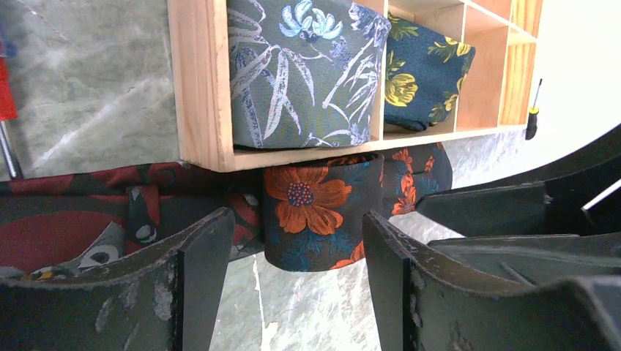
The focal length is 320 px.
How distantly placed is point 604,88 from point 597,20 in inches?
4.47

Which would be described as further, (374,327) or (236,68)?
(374,327)

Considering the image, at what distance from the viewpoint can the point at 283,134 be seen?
14.5 centimetres

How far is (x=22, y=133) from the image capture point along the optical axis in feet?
0.42

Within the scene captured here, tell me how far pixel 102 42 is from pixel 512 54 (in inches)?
18.23

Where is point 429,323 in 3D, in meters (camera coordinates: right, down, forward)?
(0.025, 0.031, 0.067)

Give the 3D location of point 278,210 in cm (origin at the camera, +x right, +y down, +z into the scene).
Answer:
(-1.7, 1.8, 17.2)

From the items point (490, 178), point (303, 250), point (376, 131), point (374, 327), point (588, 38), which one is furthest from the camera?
point (588, 38)

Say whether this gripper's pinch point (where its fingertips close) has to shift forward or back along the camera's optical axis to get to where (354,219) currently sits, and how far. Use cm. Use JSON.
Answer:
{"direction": "forward", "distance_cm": 2.3}

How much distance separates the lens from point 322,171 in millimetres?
160

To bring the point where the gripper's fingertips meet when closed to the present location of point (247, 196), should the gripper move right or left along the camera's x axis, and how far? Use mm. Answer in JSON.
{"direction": "left", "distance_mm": 32}

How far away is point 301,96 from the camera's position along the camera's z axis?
0.470ft

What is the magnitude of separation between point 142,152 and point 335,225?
0.348 feet

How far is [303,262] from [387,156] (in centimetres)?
14.7

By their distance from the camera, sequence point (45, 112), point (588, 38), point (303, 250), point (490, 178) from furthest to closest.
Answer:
point (588, 38)
point (490, 178)
point (303, 250)
point (45, 112)

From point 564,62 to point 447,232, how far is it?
422mm

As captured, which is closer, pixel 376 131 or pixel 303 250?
pixel 303 250

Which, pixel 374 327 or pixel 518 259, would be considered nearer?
pixel 518 259

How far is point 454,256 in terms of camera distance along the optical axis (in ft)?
0.51

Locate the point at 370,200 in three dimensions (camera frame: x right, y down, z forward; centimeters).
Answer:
(3.4, 1.3, 17.8)

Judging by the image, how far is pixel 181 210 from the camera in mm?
163

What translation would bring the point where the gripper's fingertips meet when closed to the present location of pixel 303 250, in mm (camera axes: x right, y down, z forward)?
(3, 22, 22)

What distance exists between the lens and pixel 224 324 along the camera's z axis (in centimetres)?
20.8

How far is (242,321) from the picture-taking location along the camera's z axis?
21.7 centimetres

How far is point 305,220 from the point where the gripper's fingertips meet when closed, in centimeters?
1.9

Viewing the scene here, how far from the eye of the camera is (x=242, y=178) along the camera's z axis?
0.19 meters

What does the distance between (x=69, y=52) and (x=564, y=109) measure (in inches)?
28.82
